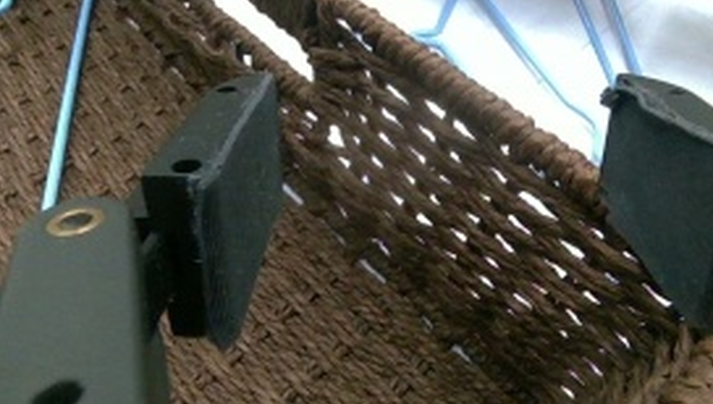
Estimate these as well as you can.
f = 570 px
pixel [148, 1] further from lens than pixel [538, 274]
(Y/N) Y.
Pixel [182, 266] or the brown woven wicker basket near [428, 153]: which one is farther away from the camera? brown woven wicker basket near [428, 153]
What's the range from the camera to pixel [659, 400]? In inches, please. 4.3
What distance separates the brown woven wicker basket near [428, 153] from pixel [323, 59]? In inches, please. 2.0
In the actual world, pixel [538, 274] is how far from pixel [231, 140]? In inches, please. 4.3
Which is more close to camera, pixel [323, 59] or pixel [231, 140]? pixel [231, 140]
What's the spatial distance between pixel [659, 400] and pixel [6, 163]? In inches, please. 10.9
